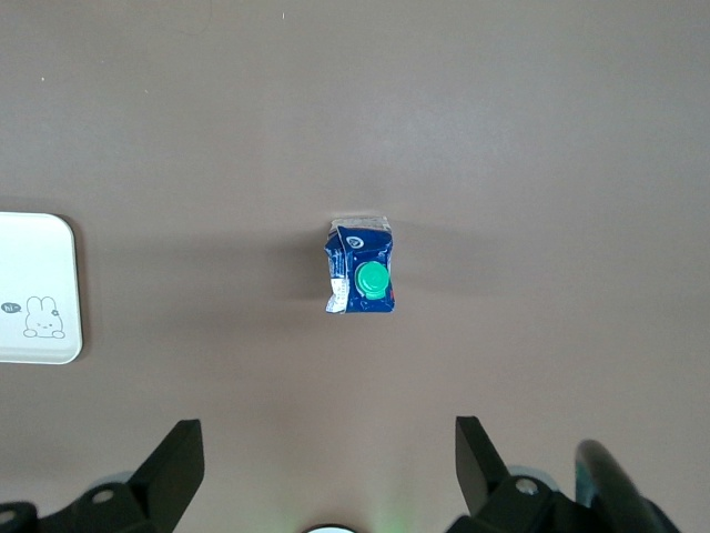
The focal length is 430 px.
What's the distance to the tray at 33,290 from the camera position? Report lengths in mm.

608

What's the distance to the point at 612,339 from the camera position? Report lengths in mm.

623

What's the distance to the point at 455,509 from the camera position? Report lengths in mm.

683

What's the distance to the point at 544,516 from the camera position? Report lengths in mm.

95

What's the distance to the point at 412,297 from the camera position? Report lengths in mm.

613

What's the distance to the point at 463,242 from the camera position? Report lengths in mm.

597

